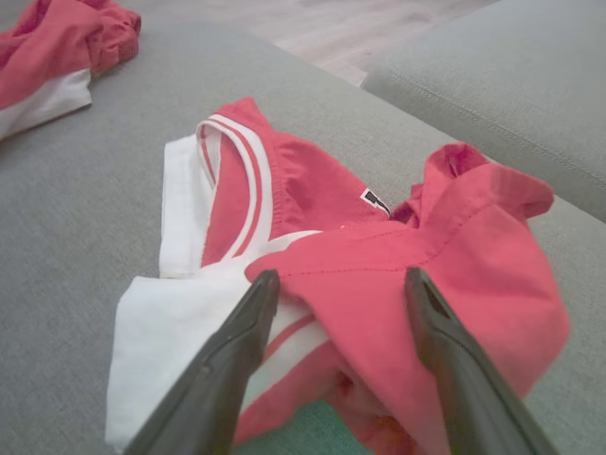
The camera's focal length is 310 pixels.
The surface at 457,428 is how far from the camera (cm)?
5.9 centimeters

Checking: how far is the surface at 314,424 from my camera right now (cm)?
14.3 centimeters

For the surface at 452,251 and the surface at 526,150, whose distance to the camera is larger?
The surface at 526,150

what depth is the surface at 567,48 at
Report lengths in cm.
55.9 centimeters

